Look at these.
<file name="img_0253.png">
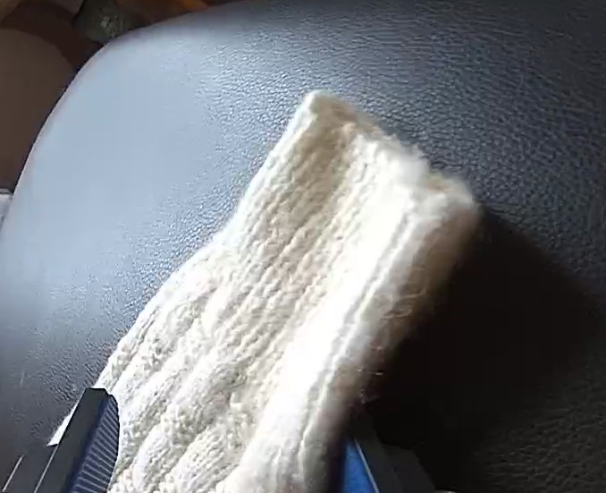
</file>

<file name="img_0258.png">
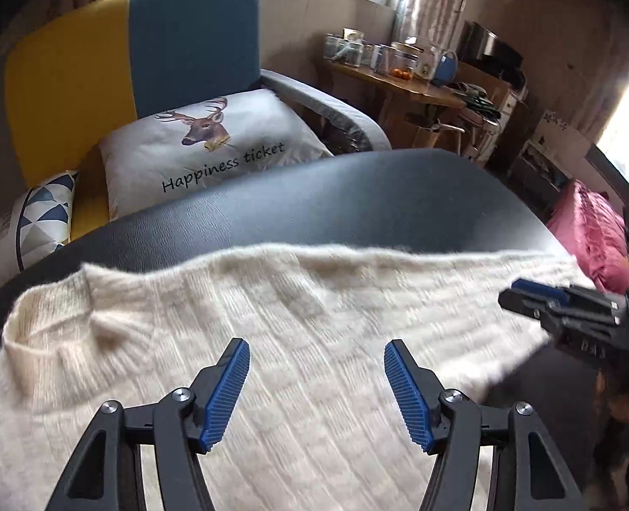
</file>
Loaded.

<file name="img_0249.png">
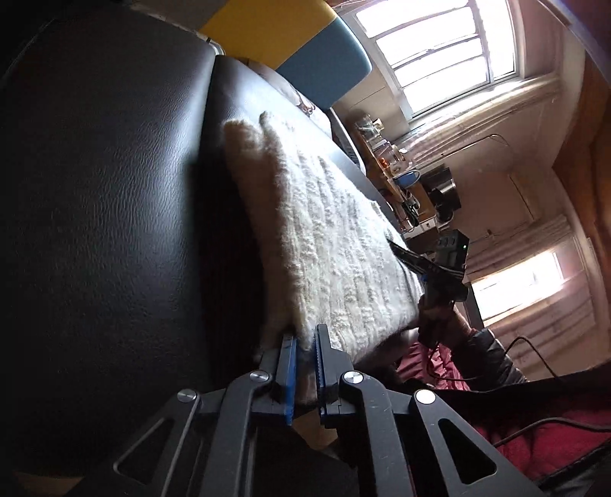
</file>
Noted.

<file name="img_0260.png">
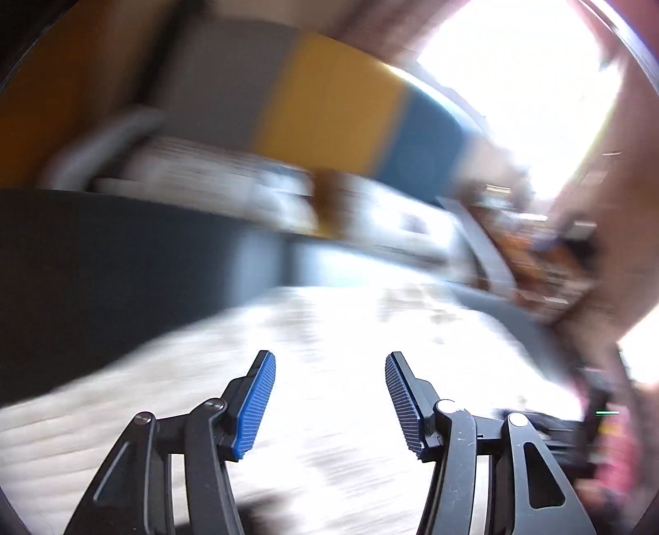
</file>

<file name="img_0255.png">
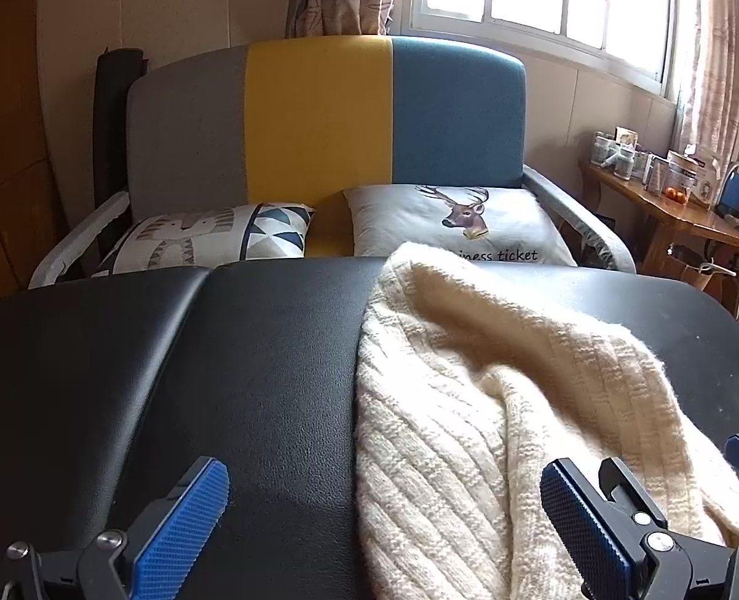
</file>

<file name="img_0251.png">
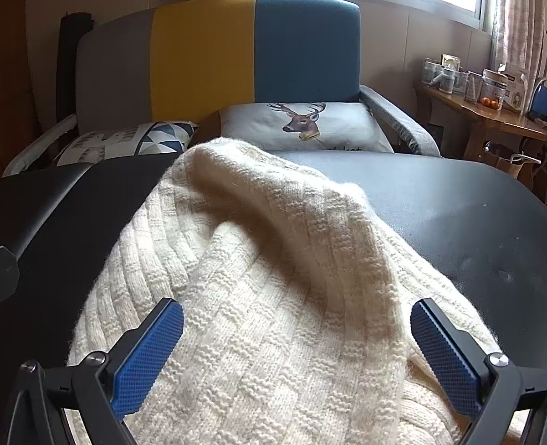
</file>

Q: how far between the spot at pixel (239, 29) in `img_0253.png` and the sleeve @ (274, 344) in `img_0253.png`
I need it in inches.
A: About 6 inches
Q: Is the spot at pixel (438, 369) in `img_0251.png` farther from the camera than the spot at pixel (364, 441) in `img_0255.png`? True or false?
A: False
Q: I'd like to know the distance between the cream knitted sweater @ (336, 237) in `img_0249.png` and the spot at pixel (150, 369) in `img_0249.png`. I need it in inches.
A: About 7 inches
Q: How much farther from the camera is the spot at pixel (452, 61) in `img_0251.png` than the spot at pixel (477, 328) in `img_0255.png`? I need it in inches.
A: 26 inches
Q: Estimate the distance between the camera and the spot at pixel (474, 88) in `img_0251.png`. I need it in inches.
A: About 38 inches
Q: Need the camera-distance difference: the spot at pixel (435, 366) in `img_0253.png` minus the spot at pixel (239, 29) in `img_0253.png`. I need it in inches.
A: About -4 inches
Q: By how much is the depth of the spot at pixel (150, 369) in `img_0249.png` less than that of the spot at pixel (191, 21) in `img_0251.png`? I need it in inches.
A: 29 inches
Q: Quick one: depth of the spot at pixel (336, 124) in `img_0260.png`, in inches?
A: About 27 inches
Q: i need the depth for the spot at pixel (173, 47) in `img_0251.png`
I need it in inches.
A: About 34 inches
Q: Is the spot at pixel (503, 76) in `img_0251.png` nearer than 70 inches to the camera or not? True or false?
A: True
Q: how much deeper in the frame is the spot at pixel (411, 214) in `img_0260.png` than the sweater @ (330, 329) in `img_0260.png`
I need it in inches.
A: About 21 inches
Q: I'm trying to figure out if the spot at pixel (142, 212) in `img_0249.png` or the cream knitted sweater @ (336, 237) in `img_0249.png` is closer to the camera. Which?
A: The spot at pixel (142, 212) in `img_0249.png`
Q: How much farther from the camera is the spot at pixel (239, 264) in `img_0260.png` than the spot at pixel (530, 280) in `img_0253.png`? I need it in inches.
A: 7 inches
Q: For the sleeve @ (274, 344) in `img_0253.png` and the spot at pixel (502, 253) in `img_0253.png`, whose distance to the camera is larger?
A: The sleeve @ (274, 344) in `img_0253.png`
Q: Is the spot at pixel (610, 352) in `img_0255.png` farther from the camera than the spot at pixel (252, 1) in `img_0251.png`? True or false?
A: False
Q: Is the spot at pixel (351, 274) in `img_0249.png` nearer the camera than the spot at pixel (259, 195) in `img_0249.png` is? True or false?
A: False
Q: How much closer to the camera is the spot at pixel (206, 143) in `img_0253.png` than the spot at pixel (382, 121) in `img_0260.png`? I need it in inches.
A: 19 inches
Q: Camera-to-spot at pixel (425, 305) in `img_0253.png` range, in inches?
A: About 5 inches
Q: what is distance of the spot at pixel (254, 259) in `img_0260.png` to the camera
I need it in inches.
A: About 12 inches
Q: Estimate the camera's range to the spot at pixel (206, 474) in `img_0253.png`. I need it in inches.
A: About 6 inches
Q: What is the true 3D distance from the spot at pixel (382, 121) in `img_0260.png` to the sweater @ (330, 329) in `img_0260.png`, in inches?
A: About 30 inches
